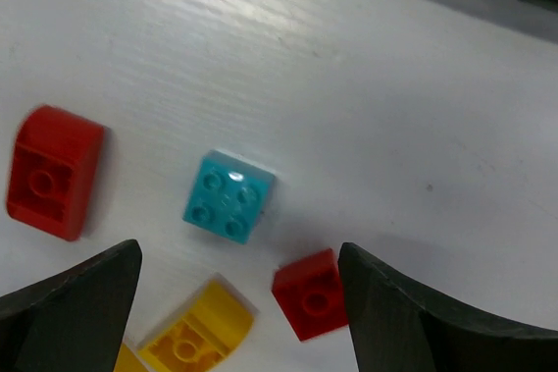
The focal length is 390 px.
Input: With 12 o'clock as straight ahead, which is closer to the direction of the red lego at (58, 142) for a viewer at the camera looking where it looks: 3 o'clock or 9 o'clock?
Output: 9 o'clock
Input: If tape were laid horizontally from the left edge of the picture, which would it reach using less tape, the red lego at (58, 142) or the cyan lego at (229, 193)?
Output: the red lego
